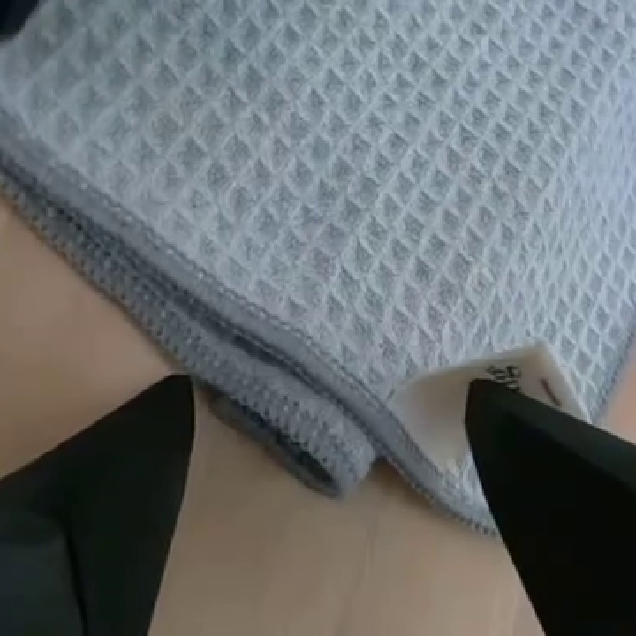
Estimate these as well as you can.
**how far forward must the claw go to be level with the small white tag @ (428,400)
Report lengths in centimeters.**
1.6 centimeters.

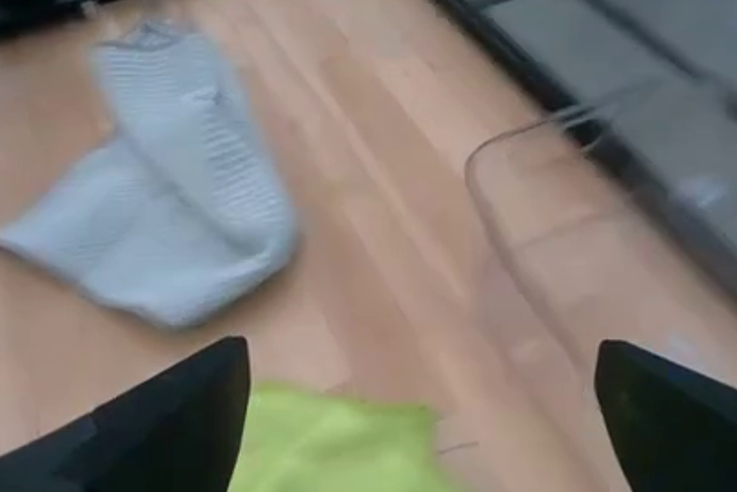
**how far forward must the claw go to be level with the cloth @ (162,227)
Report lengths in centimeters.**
31.1 centimeters.

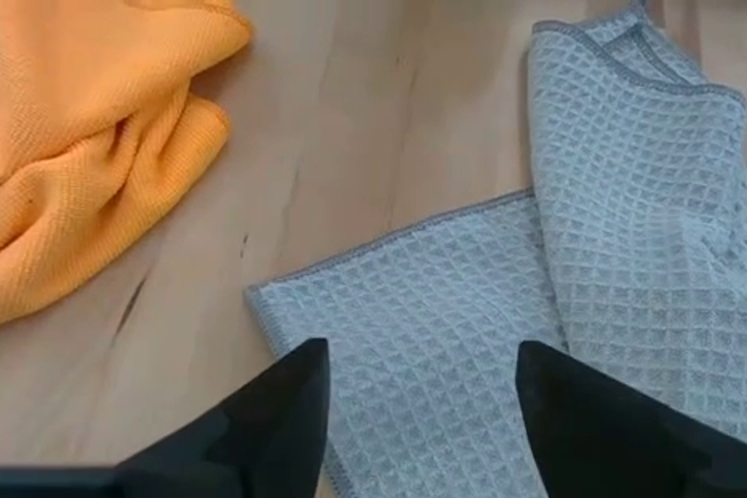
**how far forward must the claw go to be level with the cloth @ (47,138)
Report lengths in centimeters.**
11.4 centimeters.

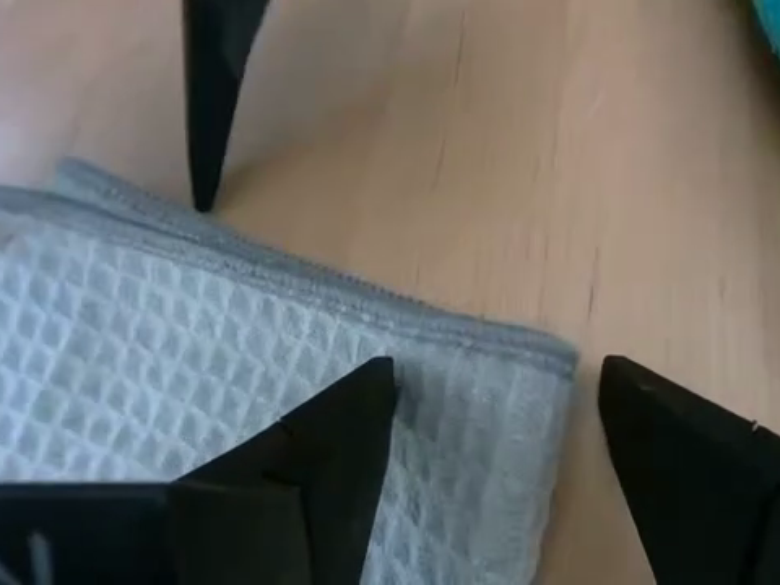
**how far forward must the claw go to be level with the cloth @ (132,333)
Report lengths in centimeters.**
2.1 centimeters.

